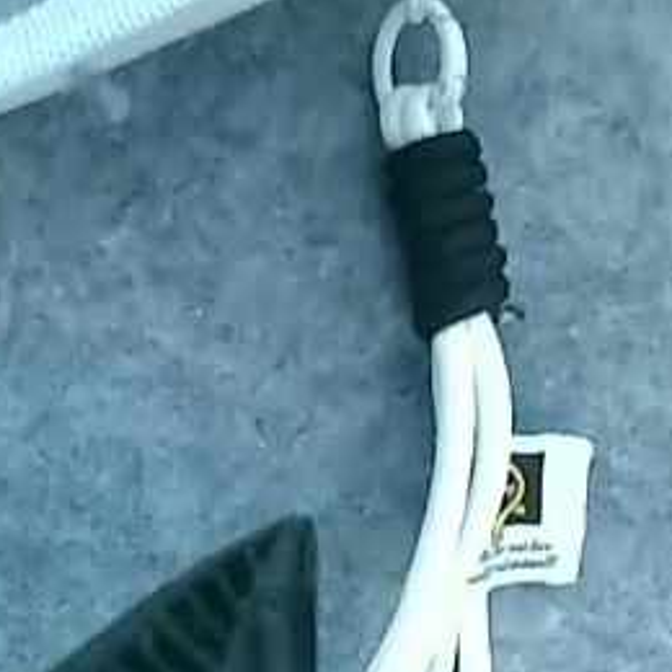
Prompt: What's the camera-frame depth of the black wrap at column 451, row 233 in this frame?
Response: 19.3 cm

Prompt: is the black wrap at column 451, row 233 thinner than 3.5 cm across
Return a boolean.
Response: true

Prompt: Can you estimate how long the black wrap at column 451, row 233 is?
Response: 3.1 cm

